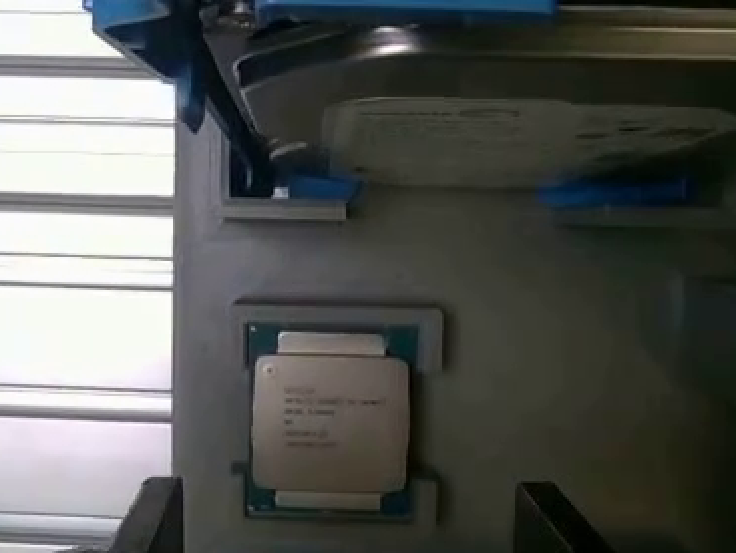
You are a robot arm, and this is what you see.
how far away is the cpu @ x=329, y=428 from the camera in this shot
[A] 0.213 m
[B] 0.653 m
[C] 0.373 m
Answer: A
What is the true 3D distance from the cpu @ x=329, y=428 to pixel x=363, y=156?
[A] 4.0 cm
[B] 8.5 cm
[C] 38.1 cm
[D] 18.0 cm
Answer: B
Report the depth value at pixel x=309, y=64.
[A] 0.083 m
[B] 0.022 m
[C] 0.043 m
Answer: A
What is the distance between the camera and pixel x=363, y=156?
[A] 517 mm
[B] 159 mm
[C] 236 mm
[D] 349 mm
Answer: B
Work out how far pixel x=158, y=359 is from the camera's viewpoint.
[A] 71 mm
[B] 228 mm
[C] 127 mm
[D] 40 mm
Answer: B
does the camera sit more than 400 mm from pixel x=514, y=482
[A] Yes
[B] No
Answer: B
